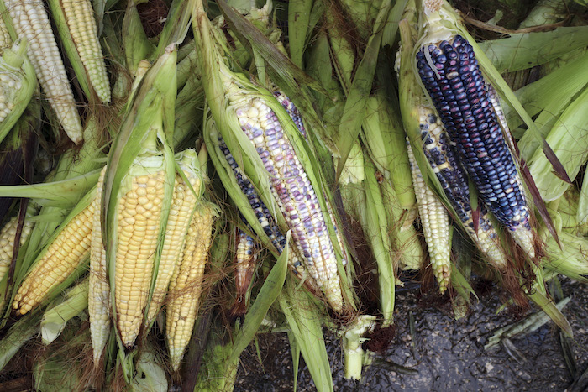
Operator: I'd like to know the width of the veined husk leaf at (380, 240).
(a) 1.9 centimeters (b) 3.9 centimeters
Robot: b
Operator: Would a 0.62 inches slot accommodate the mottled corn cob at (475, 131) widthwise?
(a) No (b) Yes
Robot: a
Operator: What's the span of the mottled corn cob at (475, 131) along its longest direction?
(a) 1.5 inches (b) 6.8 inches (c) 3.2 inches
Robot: b
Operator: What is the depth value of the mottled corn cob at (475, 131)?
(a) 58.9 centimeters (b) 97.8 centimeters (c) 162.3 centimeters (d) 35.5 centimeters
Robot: d
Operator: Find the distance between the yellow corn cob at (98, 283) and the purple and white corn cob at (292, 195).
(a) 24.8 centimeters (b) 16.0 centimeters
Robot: b
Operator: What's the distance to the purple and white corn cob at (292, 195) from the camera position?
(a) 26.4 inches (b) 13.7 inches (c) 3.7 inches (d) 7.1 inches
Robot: b
